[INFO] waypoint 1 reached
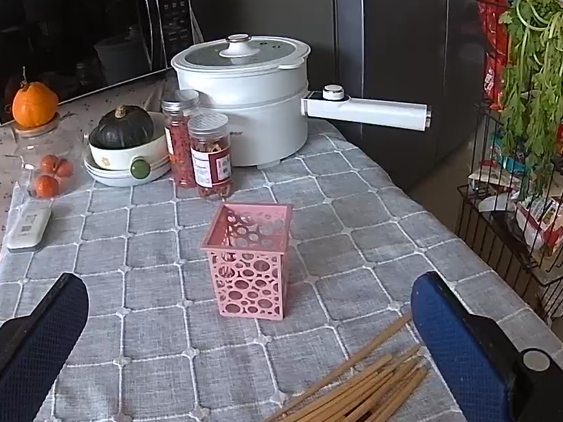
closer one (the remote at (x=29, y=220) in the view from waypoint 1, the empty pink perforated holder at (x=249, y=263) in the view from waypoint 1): The empty pink perforated holder.
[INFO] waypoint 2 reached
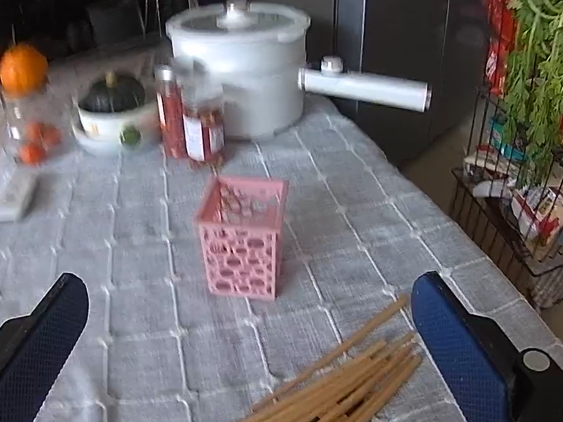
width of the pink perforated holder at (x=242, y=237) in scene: 2.9 inches.
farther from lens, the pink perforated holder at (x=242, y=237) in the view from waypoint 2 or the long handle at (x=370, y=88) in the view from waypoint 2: The long handle.
